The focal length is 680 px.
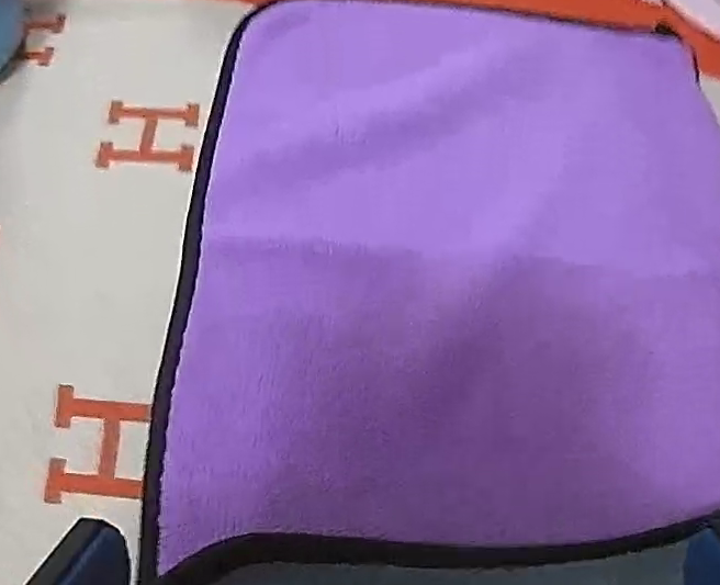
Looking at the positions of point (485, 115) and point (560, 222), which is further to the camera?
point (485, 115)

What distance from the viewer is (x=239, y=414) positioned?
0.234 m

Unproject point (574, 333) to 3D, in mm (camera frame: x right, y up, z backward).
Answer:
(88, -16, -268)

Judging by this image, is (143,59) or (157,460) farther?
(143,59)

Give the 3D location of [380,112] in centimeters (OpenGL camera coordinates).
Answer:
(0.9, 8.6, -31.4)

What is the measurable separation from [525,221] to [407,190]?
0.176 ft

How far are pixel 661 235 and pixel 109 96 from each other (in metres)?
0.277

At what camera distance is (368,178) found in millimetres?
293

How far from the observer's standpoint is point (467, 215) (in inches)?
11.42

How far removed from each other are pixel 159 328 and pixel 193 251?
0.035 meters

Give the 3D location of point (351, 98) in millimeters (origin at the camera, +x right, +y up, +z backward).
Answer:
(-5, 94, -318)

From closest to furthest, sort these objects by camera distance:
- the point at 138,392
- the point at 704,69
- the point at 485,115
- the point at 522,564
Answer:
the point at 522,564, the point at 138,392, the point at 485,115, the point at 704,69

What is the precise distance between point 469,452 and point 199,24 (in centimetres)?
26.5

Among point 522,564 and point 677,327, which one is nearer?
point 522,564

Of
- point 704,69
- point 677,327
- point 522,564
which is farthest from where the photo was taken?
point 704,69

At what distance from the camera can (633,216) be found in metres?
0.305

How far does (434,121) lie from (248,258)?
0.116 metres

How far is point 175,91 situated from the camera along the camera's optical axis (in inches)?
12.41

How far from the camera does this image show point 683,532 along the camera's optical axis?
0.221 metres

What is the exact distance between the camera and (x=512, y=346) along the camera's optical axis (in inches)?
10.27

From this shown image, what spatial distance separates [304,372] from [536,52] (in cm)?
23.3

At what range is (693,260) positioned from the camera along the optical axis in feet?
0.976

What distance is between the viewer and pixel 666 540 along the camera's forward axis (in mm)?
219
